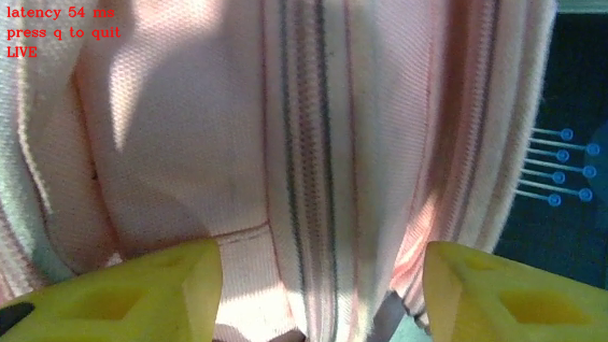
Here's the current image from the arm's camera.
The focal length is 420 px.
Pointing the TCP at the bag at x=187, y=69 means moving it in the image up.
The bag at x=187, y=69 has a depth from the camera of 7.6 centimeters.
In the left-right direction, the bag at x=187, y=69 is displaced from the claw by 2.5 centimeters left.
